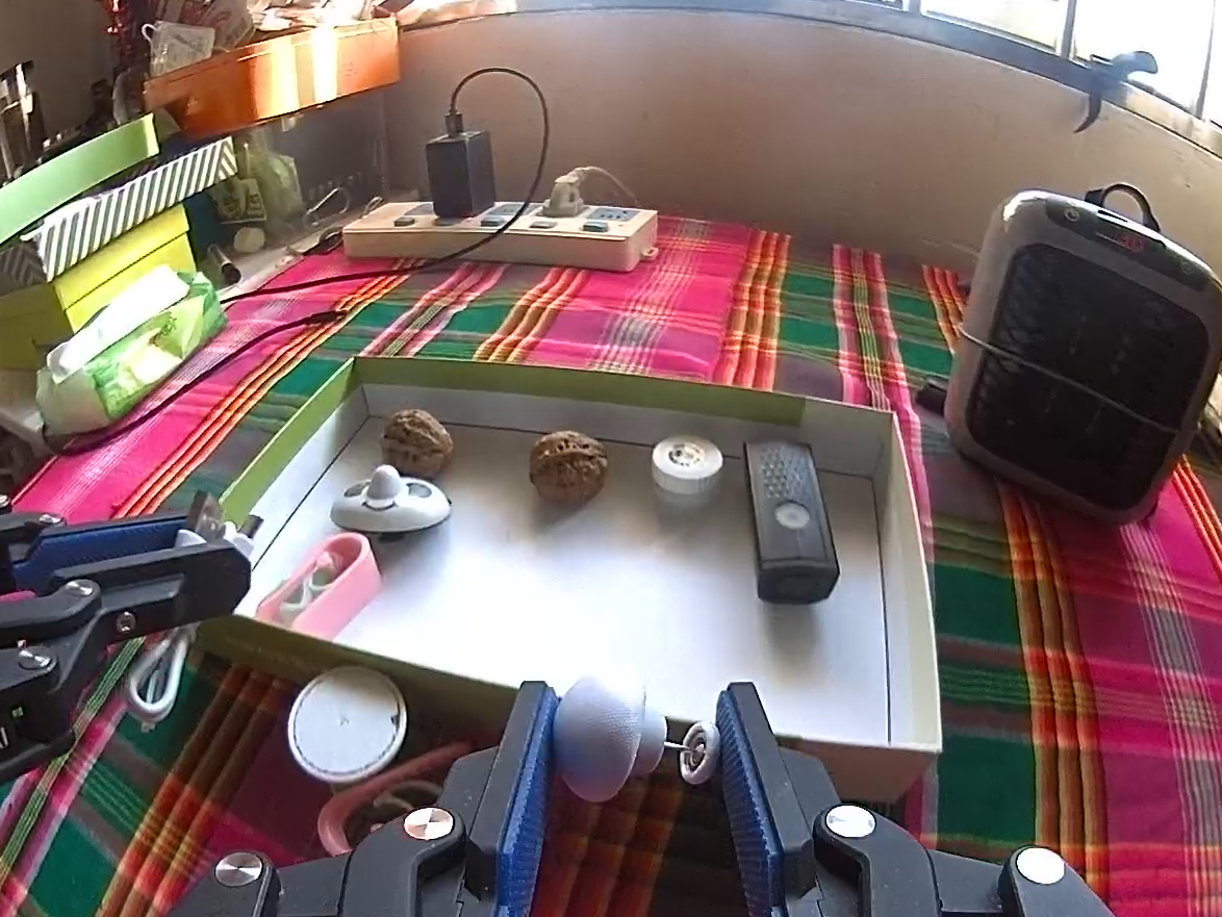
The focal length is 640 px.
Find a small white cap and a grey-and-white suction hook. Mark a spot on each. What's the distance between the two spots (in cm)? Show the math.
Small white cap: at (688, 462), depth ≈ 23.6 cm
Grey-and-white suction hook: at (391, 499), depth ≈ 21.9 cm
Offset across the image ≈ 10.8 cm
Depth offset = 23.6 - 21.9 = 1.7 cm
Total distance = sqrt(offset across the image^2 + depth offset^2) = sqrt(10.8^2 + 1.7^2) = 10.9 cm
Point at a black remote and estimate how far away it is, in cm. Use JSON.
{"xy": [787, 519], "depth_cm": 21.2}
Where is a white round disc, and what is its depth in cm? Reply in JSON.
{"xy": [347, 724], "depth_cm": 14.9}
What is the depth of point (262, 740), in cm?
17.7
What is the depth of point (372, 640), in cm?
20.3
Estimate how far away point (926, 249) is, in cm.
49.2
